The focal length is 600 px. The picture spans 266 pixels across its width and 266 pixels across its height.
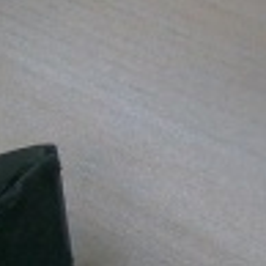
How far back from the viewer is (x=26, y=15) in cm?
13.1

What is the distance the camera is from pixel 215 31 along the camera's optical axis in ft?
0.390

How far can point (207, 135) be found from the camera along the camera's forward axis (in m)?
0.109

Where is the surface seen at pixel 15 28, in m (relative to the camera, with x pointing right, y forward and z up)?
(-0.022, 0.130, 0.021)

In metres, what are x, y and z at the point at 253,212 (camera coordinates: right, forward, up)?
(0.020, 0.101, -0.014)

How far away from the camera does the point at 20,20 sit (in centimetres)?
13.1

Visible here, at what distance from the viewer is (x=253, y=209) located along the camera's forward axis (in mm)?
101

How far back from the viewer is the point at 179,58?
0.118 m

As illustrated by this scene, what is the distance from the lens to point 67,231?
89 millimetres

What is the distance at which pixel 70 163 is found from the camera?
11.4 centimetres

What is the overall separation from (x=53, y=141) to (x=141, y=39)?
0.026m

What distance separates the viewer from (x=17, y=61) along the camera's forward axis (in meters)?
0.126

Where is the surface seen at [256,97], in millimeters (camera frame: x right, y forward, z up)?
(23, 110, 7)
